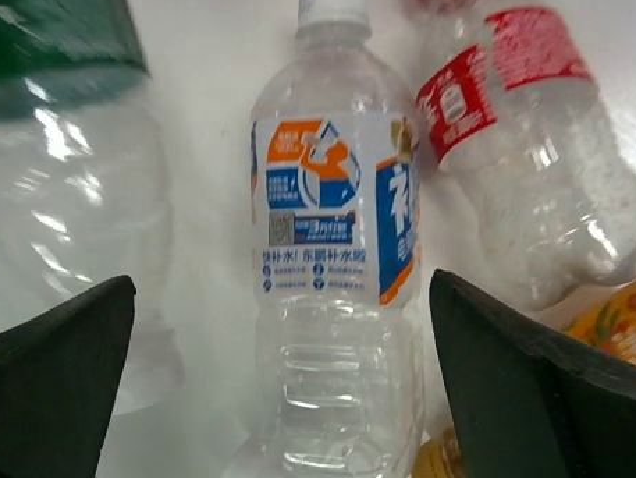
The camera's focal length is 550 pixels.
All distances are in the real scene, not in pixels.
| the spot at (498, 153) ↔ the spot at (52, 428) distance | 0.16 m |
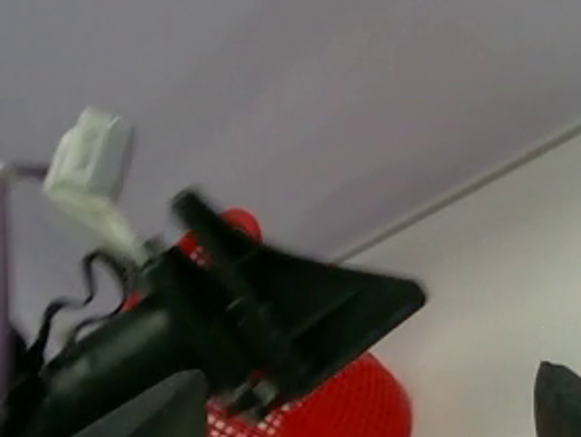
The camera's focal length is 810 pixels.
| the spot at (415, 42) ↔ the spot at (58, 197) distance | 0.52 m |
